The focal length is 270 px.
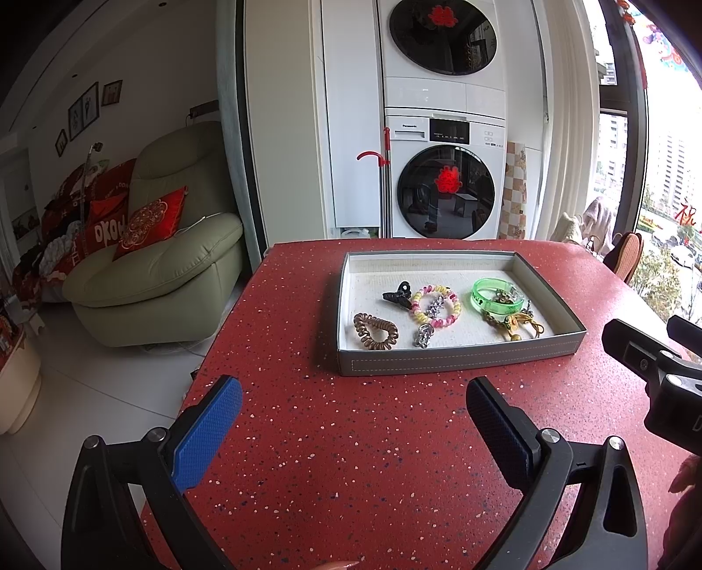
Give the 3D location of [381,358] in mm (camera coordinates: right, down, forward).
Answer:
(25, 53, 242)

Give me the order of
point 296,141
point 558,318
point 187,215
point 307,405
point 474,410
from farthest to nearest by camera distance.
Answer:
point 187,215
point 296,141
point 558,318
point 307,405
point 474,410

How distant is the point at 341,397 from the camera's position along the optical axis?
9.51 inches

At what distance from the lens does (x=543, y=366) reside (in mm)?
241

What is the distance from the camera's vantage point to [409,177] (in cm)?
115.1

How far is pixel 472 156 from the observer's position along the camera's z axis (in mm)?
1059

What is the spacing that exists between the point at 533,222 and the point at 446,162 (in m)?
0.640

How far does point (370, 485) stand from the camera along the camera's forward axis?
169mm

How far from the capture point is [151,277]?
769 millimetres

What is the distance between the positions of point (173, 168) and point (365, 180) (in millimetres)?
1078

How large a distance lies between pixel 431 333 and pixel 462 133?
1.146 m

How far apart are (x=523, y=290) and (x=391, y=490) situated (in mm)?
341

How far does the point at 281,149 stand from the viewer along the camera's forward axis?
0.866 meters

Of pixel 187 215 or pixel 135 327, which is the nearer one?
pixel 135 327

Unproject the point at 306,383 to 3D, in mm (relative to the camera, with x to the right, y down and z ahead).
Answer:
(-46, 83, 257)

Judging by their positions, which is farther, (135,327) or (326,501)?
(135,327)

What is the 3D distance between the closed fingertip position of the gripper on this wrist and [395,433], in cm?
11.3

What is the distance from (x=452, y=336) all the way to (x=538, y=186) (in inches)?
58.20

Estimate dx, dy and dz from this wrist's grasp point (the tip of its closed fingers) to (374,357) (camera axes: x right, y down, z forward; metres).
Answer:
(0.019, 0.017, 0.111)

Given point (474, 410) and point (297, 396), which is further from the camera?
point (297, 396)

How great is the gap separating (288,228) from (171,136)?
105.4cm

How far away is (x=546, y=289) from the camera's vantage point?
314 millimetres

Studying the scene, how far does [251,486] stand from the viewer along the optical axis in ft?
0.549

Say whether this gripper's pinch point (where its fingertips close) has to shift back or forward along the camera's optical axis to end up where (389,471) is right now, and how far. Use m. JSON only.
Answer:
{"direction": "forward", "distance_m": 0.047}

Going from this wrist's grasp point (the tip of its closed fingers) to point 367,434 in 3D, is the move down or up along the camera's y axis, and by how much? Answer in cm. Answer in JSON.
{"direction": "down", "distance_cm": 7.8}

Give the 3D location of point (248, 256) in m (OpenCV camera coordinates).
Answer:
(-0.505, -0.210, 1.216)

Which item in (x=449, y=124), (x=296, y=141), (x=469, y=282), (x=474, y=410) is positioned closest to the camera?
(x=474, y=410)
